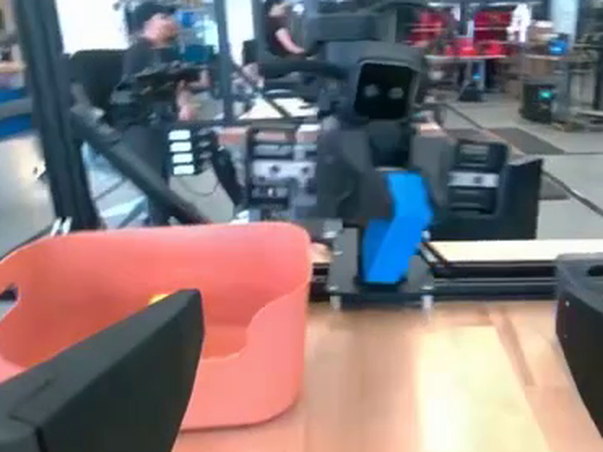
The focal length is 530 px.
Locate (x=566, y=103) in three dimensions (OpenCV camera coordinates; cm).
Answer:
(255.6, -118.4, 485.7)

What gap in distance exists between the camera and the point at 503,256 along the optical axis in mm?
686

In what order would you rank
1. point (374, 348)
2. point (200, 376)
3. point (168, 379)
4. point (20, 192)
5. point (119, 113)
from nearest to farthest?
1. point (168, 379)
2. point (200, 376)
3. point (374, 348)
4. point (119, 113)
5. point (20, 192)

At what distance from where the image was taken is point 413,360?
0.50 meters

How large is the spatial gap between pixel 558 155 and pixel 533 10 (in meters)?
1.38

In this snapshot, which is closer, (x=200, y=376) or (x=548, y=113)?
(x=200, y=376)

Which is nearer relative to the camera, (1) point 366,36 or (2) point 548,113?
(1) point 366,36

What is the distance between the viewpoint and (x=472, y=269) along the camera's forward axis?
63.9 cm

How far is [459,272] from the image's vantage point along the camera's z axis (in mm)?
637

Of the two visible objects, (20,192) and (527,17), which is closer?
(20,192)

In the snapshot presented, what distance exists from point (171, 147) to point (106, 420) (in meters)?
1.96

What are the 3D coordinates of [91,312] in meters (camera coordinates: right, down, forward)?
(-0.211, 0.088, 0.550)

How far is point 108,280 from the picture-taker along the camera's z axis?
548mm

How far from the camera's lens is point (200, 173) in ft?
6.56

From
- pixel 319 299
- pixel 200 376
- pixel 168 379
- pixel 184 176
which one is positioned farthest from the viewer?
pixel 184 176

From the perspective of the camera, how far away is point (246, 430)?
425 millimetres

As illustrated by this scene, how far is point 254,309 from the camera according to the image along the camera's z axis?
21.82 inches

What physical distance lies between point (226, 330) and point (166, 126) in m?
1.53

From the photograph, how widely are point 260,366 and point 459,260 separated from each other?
358 millimetres

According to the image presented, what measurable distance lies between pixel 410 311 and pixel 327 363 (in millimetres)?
134

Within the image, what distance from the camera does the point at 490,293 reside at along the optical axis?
23.74 inches

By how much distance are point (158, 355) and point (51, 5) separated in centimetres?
58.8

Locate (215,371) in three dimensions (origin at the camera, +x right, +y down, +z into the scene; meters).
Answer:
(-0.063, 0.107, 0.394)
